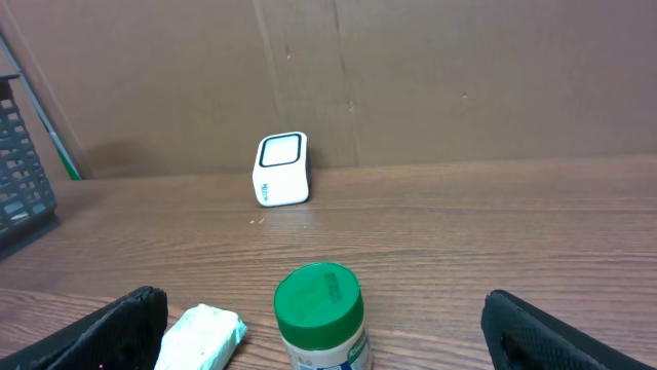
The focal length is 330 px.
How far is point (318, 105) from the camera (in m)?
0.623
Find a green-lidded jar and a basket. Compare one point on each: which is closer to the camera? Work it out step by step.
Green-lidded jar: at (318, 297), depth ≈ 24.1 cm
Basket: at (28, 204), depth ≈ 58.7 cm
Depths: 24.1 < 58.7
Closer: green-lidded jar
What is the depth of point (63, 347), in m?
0.061
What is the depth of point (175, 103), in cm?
72.5
